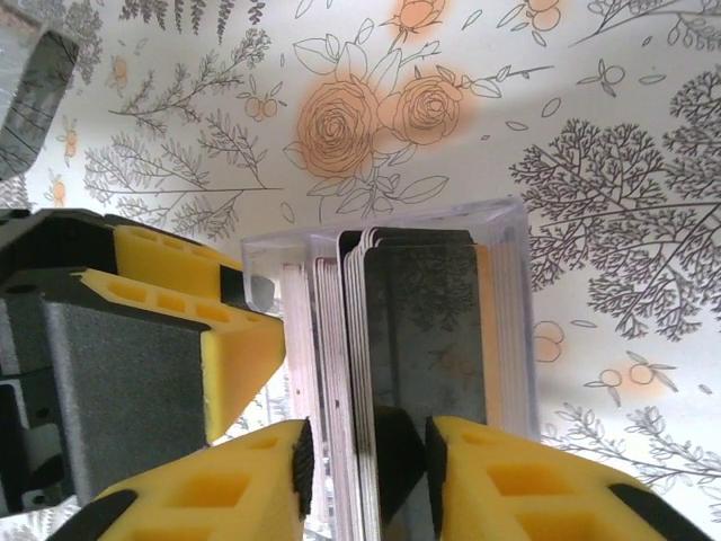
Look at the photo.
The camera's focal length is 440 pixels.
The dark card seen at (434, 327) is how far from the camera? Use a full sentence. Relative to the camera, the dark card seen at (434, 327) sits at a depth of 4.3 inches.
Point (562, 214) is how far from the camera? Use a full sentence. Relative to the camera, point (562, 214) sits at a depth of 5.9 inches.
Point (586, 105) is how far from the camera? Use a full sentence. Relative to the camera, point (586, 105) sits at a depth of 5.7 inches.
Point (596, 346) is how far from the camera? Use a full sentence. Relative to the camera, point (596, 346) sits at a depth of 5.8 inches.
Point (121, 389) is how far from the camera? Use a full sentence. Relative to the camera, point (121, 389) sits at a depth of 4.3 inches.
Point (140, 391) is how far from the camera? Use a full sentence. Relative to the camera, point (140, 391) sits at a depth of 4.4 inches.
